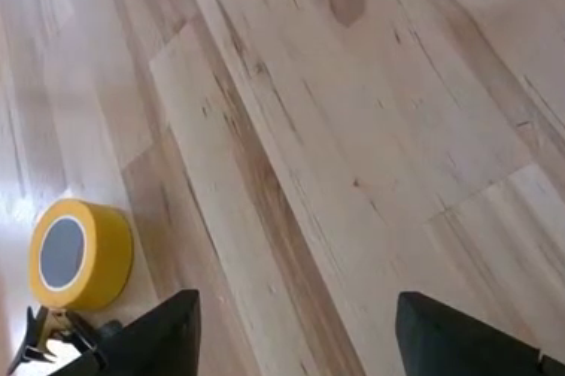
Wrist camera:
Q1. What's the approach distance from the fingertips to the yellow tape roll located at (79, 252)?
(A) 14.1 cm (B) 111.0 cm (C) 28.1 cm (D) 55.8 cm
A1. (A)

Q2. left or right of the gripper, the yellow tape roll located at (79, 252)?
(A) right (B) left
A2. (B)

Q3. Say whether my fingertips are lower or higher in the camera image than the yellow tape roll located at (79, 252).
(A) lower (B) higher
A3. (A)

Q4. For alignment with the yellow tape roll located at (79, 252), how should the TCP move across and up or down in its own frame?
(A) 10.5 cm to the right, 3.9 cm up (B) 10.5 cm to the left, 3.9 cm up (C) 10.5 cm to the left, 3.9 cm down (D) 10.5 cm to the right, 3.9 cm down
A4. (C)

